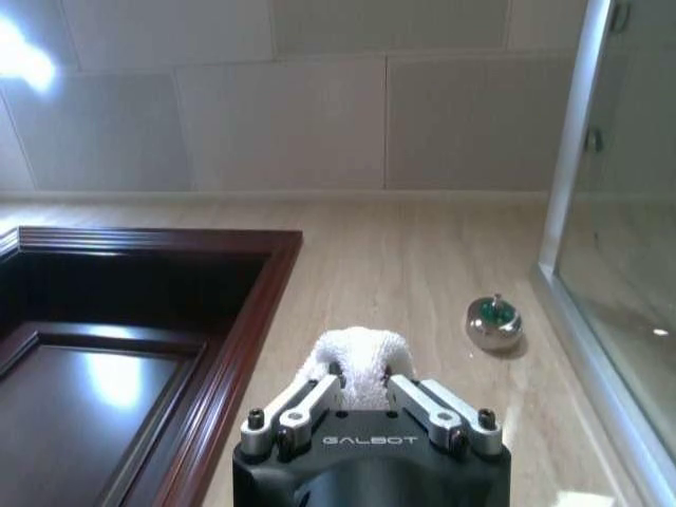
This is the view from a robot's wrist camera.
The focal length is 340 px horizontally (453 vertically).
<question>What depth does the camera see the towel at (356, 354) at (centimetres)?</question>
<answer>That's 20.4 centimetres.</answer>
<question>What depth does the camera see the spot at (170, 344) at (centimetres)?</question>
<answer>That's 80.3 centimetres.</answer>
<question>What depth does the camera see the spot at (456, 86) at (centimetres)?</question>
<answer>That's 91.8 centimetres.</answer>
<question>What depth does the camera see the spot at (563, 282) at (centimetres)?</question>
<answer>That's 63.0 centimetres.</answer>
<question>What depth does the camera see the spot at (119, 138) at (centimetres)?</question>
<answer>That's 111.2 centimetres.</answer>
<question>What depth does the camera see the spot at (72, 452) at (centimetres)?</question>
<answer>That's 60.8 centimetres.</answer>
